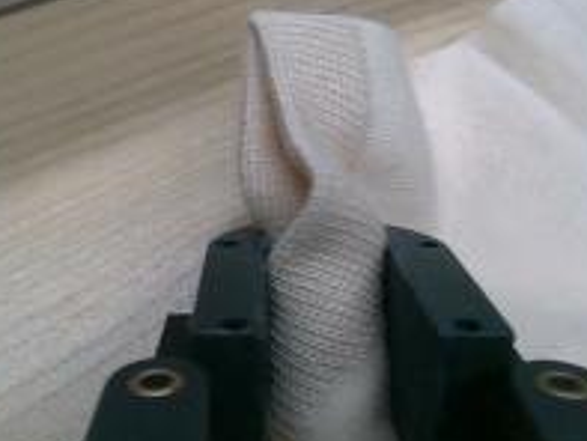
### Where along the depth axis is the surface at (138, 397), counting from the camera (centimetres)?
6.5 centimetres.

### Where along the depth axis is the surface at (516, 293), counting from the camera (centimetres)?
10.4 centimetres.

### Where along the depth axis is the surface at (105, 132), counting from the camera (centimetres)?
13.0 centimetres.

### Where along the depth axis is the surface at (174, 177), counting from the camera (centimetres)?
12.6 centimetres.

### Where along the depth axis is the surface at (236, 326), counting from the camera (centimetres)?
7.5 centimetres.

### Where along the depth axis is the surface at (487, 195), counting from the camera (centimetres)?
11.5 centimetres.

